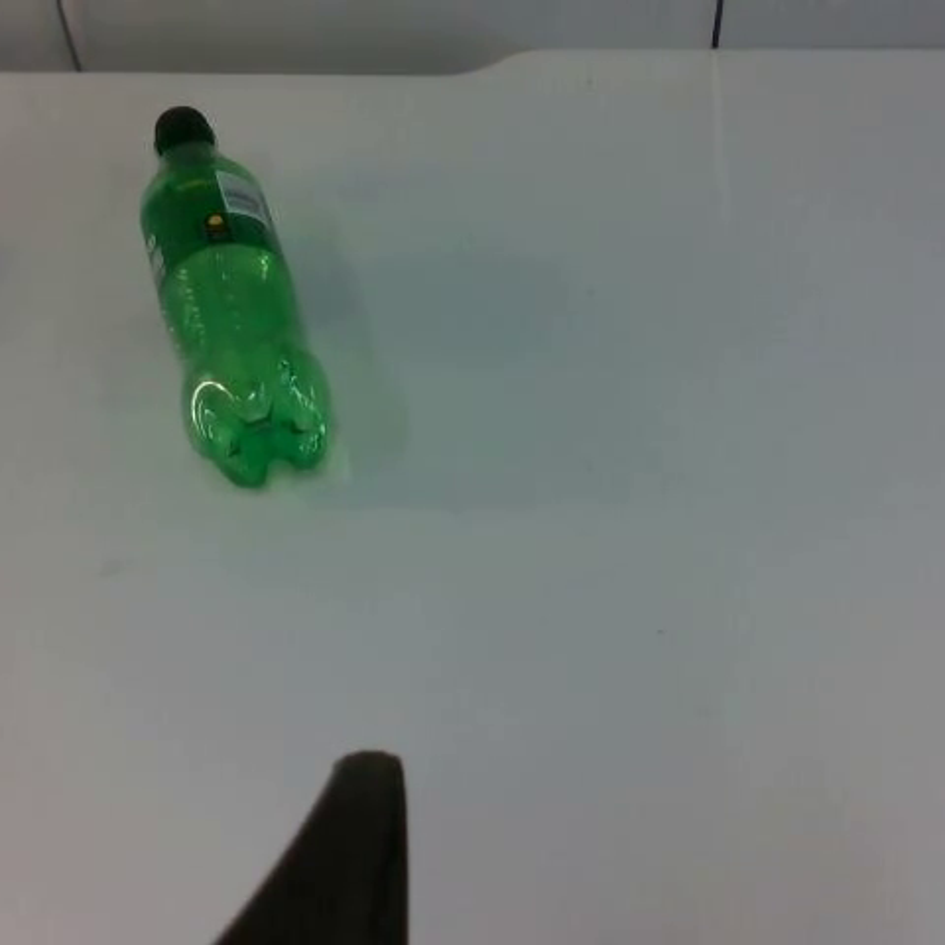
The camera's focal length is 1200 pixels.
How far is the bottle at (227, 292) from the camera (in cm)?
51.7
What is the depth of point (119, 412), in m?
0.550
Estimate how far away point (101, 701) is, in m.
0.452
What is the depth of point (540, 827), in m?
0.413
